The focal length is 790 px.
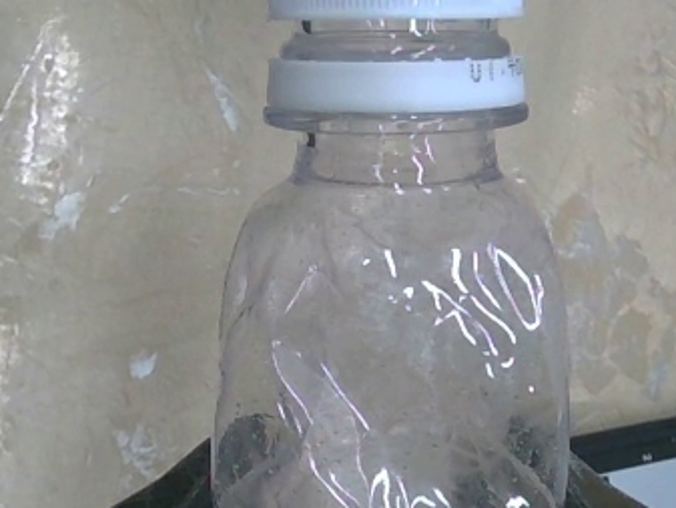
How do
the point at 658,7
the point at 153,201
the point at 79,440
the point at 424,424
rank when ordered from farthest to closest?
1. the point at 658,7
2. the point at 153,201
3. the point at 79,440
4. the point at 424,424

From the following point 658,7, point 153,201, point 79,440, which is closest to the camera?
point 79,440

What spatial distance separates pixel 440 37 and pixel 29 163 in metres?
0.23

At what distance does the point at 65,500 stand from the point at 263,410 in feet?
0.67

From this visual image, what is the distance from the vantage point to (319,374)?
0.09 meters

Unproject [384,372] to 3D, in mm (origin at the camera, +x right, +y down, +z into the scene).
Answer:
(5, 13, 86)

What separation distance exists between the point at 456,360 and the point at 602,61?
0.944 ft

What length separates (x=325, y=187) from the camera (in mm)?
92

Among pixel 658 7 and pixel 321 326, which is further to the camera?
pixel 658 7

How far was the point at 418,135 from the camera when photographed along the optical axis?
8.8 centimetres

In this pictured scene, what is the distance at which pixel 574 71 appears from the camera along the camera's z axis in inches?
13.22

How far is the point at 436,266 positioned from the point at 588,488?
0.04m

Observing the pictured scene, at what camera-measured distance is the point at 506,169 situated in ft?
1.05

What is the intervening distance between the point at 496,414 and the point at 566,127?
26.4 cm

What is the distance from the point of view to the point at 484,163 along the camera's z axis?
0.09 metres

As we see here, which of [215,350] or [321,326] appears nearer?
[321,326]

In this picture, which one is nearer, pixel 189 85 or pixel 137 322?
pixel 137 322

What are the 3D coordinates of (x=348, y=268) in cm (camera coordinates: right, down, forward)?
(0.1, 0.2, 8.9)

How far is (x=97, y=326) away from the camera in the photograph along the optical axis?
0.28 m

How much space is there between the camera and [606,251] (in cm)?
32.2

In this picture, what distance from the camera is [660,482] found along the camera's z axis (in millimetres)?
284

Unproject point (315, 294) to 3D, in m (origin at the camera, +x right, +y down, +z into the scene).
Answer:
(-0.002, 0.005, 0.089)

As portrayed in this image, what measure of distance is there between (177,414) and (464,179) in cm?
21.0
